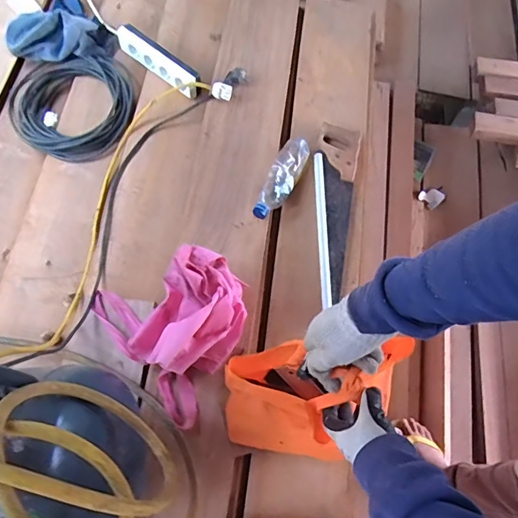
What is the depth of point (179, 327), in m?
0.80
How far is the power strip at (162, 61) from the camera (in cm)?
115.3
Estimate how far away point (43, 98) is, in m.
1.11
